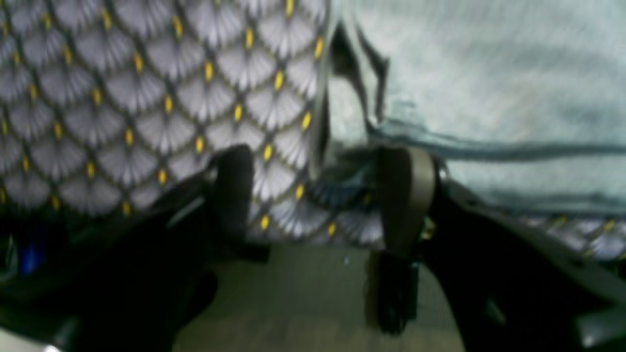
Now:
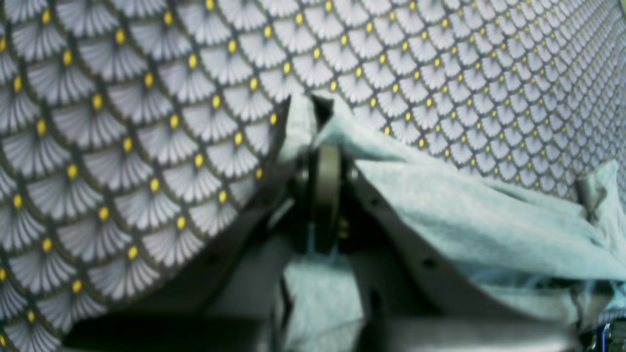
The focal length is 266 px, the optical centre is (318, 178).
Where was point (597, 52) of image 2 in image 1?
out of view
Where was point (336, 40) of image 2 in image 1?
out of view
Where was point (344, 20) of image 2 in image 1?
out of view
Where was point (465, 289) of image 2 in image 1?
on the gripper
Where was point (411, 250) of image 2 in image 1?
on the gripper
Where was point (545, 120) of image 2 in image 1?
out of view
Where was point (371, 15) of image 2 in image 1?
out of view
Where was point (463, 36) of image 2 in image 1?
out of view
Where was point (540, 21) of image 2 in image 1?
out of view
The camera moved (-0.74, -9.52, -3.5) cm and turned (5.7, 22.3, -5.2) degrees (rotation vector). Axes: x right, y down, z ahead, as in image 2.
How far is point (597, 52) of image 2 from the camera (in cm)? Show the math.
In image 1: out of view, so can't triangulate
Depth by eye ≈ 37.6 cm
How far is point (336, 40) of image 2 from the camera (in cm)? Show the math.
In image 1: out of view, so can't triangulate
Depth by eye ≈ 20.4 cm
